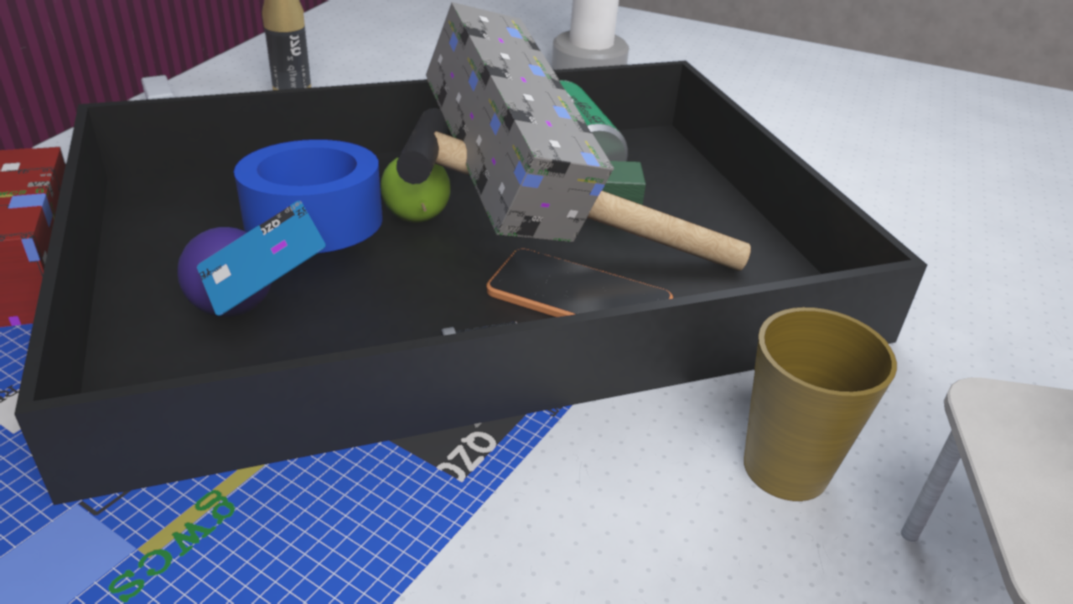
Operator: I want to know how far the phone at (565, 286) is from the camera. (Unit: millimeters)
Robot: The camera is 687 mm from the phone at (565, 286).
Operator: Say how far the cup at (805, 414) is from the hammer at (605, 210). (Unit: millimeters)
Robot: About 276 mm.
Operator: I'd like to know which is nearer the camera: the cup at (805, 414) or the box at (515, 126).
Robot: The cup is closer.
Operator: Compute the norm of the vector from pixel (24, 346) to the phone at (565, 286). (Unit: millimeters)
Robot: Close to 400 mm.
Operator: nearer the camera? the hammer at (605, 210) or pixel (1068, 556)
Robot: Pixel (1068, 556).
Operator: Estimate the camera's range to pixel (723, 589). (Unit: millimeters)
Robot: The depth is 483 mm.
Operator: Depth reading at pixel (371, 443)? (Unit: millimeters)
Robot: Roughly 554 mm.
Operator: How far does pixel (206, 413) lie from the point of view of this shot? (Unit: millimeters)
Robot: I'd estimate 497 mm.
